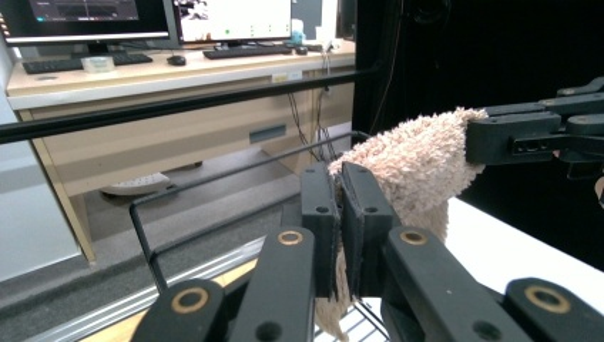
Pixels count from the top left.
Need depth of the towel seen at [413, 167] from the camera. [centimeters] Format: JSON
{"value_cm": 15.0}

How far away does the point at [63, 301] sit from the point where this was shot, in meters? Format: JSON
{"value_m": 1.140}

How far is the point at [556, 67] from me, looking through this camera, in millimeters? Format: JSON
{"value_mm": 1035}

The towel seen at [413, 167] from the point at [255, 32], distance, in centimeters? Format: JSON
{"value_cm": 173.2}

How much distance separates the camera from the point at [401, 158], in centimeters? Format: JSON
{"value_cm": 15.3}

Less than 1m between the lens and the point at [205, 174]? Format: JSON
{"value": false}

